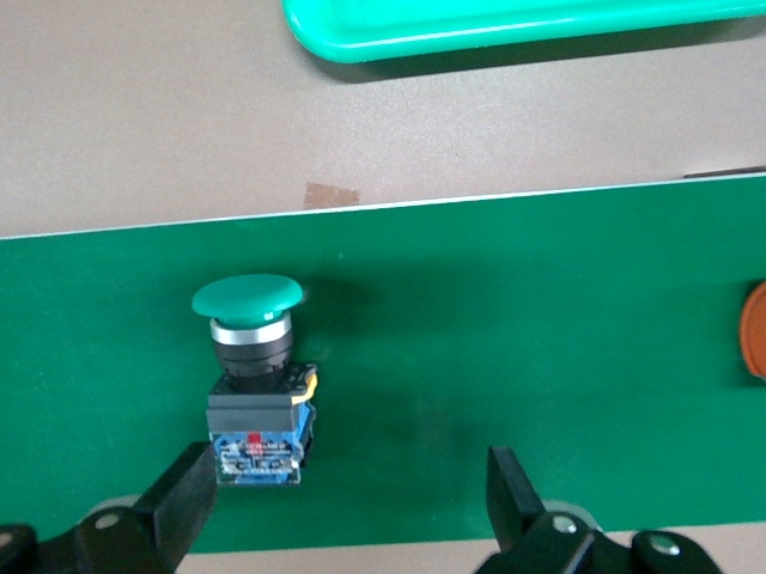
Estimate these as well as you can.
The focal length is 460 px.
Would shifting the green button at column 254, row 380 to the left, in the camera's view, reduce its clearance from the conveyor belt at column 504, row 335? No.
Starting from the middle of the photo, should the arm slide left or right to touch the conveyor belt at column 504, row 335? Right.
